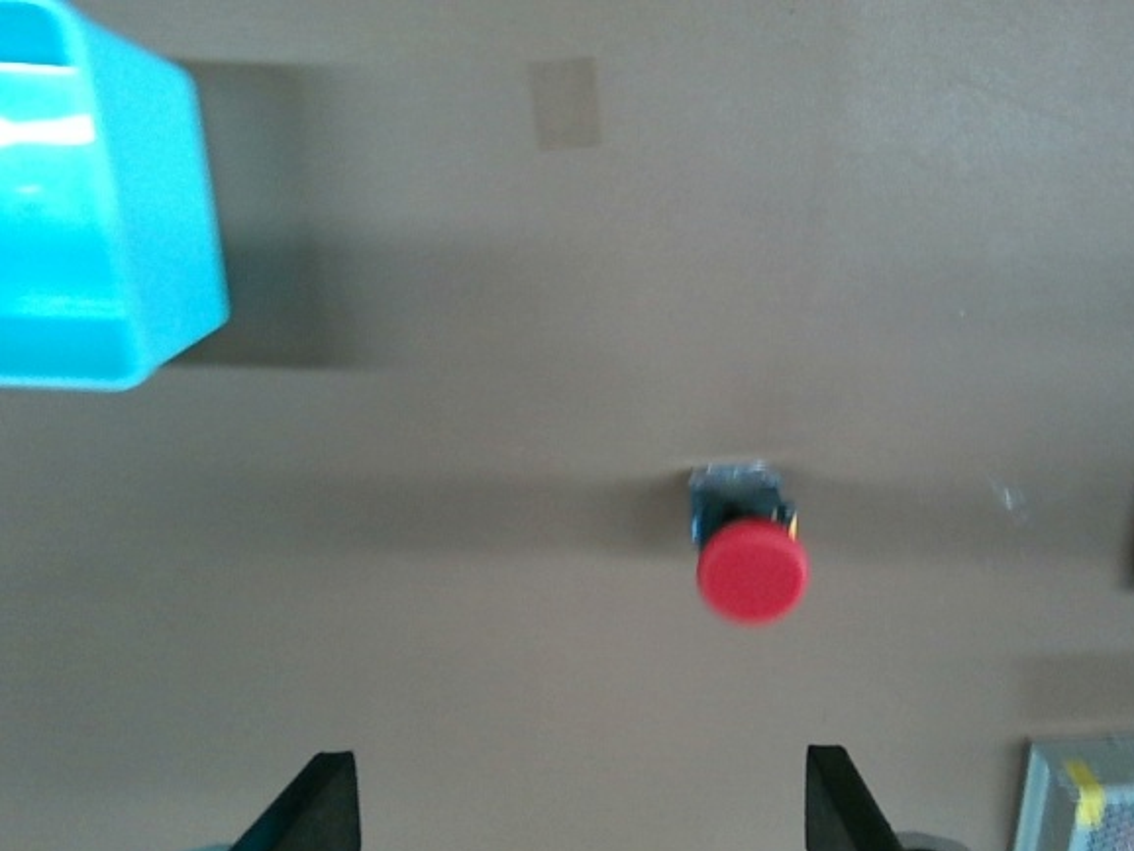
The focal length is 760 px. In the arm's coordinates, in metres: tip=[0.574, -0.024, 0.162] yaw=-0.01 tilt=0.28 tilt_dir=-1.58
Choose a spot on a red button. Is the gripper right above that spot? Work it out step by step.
Red button: at (752, 567)
Spot straight below the gripper: (608, 476)
Error right in the picture ≈ 0.051 m
Error up in the picture ≈ -0.006 m
Picture right, in the arm's axes = (cos(yaw), sin(yaw)) = (cos(-0.01), sin(-0.01)) = (1.000, -0.010)
Picture up, in the arm's axes = (-sin(yaw), cos(yaw)) = (0.010, 1.000)
Move = error right × picture right + error up × picture up = 0.051 × (1.000, -0.010) + (-0.006) × (0.010, 1.000) = (0.051, -0.007) m
Goal = tip + move = (0.574, -0.024) + (0.051, -0.007) = (0.625, -0.031) m
Length of the move = √(0.051² + (-0.007)²) = 0.051 m
Lined up (within 0.02 m)? 0.051 ≥ 0.02, so no
